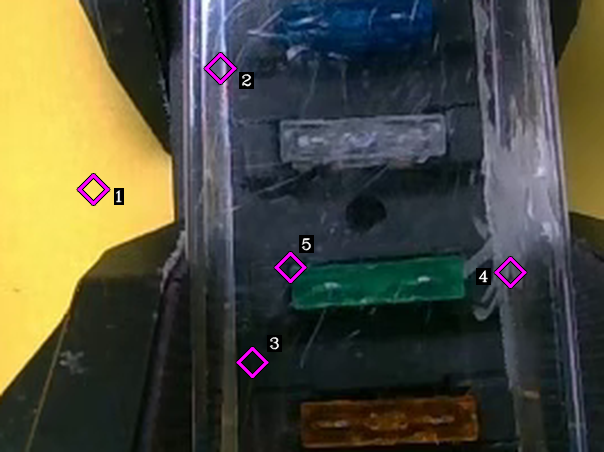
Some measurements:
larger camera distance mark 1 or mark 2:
Mark 1.
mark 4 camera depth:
92 mm.
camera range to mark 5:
91 mm.
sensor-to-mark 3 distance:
91 mm.
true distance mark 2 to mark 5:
23 mm.
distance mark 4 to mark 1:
68 mm.
